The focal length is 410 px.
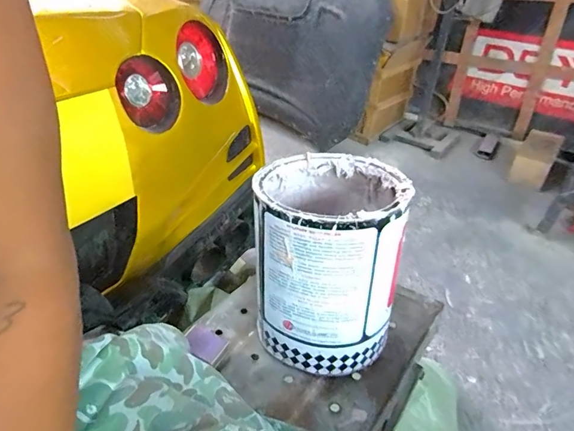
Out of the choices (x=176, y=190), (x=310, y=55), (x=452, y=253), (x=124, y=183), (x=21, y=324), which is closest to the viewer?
(x=21, y=324)

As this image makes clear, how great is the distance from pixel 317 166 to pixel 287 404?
277 mm

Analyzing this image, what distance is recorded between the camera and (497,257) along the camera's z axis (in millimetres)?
1816

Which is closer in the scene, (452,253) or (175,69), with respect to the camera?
(175,69)

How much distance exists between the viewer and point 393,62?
7.739 feet

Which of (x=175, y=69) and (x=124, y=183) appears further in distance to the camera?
(x=175, y=69)

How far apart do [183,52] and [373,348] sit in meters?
0.941

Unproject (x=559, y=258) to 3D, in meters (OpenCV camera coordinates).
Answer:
(1.214, 0.194, 1.908)

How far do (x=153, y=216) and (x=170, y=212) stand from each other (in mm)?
50

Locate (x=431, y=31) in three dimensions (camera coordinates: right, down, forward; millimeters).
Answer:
(850, -1084, 2471)

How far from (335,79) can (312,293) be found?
88.77 inches

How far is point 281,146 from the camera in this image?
2.552 meters

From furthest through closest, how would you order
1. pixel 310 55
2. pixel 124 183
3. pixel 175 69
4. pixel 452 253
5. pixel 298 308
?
pixel 310 55, pixel 452 253, pixel 175 69, pixel 124 183, pixel 298 308

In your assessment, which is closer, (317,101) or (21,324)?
(21,324)

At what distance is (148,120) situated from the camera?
968 mm

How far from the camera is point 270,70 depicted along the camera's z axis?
2.616 metres

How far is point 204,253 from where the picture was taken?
124.3cm

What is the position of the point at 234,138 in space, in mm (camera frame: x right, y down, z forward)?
(-157, -226, 1195)

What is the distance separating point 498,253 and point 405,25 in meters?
1.371

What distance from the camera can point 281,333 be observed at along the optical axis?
18.32 inches

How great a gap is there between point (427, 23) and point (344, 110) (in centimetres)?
67.3

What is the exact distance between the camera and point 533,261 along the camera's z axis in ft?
6.321

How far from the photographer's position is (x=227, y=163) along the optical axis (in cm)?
120.3
